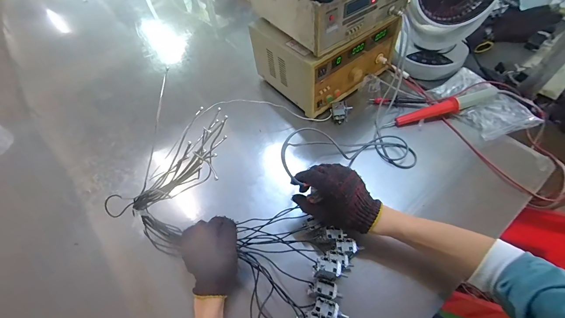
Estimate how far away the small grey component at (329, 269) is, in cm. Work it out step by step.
Edge pixels: (313, 267), (342, 267)
True size: about 4.8 cm
Size in the image = 342 - 313 = 29 px
Focal length: about 270 px
Distance = focal length * true size / size in the image = 270 * 4.8 / 29 = 44.7 cm
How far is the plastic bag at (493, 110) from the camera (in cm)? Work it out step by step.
Edge pixels: (428, 91), (542, 122)
True size: about 29.9 cm
Size in the image = sqrt((542 - 428)^2 + (122 - 91)^2) = 118 px
Distance = focal length * true size / size in the image = 270 * 29.9 / 118 = 68.4 cm
